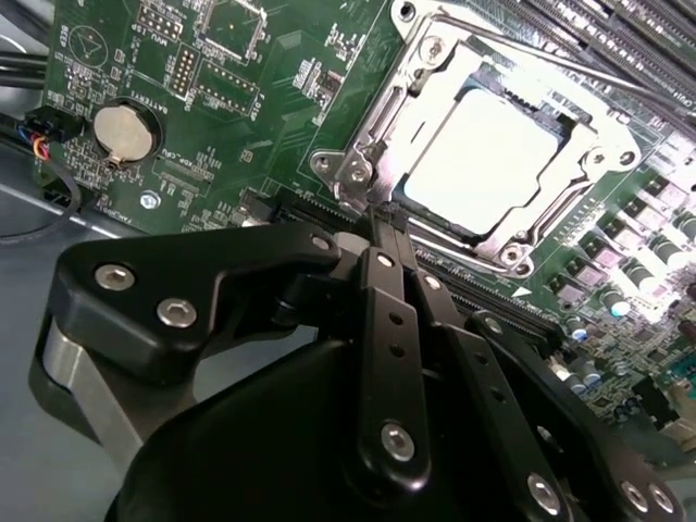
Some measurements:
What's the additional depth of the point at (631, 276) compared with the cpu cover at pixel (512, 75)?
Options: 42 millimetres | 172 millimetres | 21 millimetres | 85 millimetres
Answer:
42 millimetres
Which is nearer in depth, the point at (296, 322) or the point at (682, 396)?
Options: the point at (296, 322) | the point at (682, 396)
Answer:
the point at (296, 322)
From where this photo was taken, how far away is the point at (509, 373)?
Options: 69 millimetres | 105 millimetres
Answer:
105 millimetres
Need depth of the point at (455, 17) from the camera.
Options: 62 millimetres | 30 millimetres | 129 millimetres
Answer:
129 millimetres
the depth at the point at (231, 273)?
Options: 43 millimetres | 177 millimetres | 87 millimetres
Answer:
87 millimetres
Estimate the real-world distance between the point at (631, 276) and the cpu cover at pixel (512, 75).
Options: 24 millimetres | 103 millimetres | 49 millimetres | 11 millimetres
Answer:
103 millimetres
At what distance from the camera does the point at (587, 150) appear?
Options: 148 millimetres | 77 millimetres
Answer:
148 millimetres
